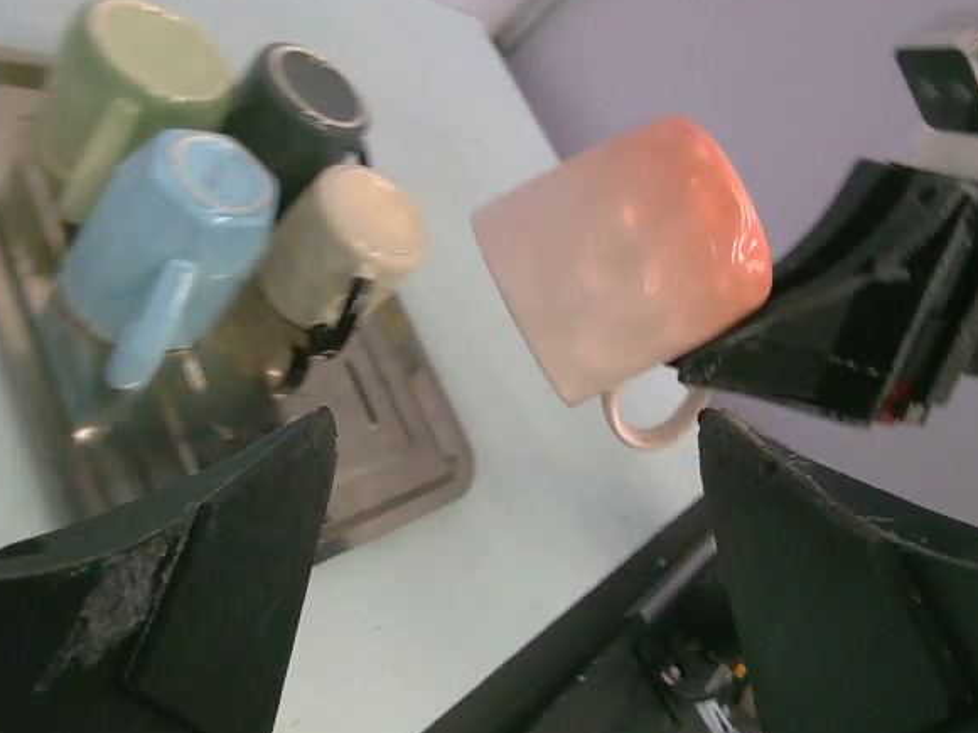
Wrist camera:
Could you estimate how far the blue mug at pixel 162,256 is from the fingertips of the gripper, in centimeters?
23.4 cm.
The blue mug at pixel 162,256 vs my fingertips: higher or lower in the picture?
Higher.
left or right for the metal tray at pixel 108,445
Left.
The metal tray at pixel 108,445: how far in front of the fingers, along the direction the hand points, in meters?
0.088 m.
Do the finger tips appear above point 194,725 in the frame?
Yes.
